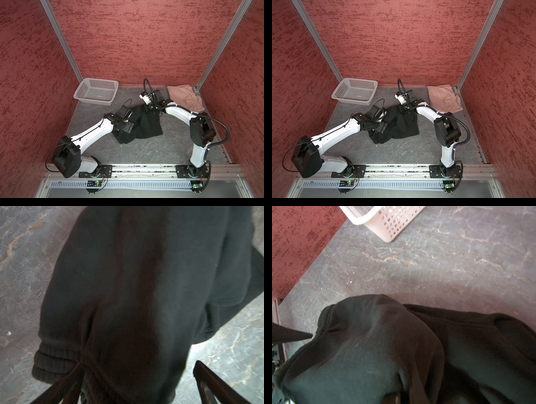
Along the approach direction, how far must the gripper still advance to reach the ribbed waistband at 53,365? Answer: The ribbed waistband at 53,365: 2.0 centimetres.
Is the ribbed waistband at 53,365 to the gripper's left or to its right? Answer: Left, as far as I can tell.
